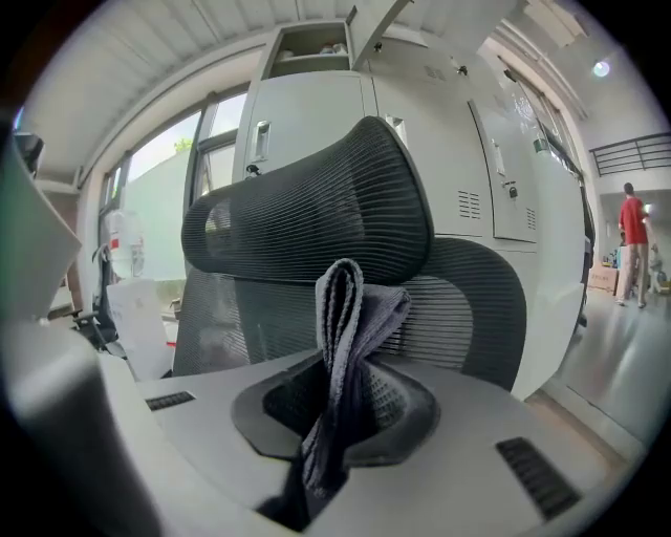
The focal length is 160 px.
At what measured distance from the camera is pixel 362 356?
0.288 ft

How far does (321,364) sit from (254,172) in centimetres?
35.8

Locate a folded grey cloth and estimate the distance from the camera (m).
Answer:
(345, 326), 0.091 m

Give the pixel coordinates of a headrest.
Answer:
(314, 210)

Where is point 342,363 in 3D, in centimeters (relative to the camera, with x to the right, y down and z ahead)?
(0.1, 5.2, 8.2)

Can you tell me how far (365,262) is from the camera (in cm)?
12.1

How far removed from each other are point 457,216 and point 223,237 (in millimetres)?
448

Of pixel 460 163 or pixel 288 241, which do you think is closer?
pixel 288 241

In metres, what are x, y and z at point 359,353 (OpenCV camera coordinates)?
(0.011, 0.048, 0.087)

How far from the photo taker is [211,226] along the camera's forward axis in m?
0.208

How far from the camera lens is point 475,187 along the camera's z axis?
29.1 cm

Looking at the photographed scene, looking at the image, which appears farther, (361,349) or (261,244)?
(261,244)

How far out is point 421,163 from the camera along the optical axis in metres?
0.284

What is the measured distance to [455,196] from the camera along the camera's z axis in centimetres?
29.1

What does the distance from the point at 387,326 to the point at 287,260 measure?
0.402 ft

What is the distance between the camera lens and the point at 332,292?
3.75 inches

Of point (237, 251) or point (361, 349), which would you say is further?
point (237, 251)

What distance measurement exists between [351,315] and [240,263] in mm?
191

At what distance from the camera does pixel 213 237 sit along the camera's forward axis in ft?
0.685
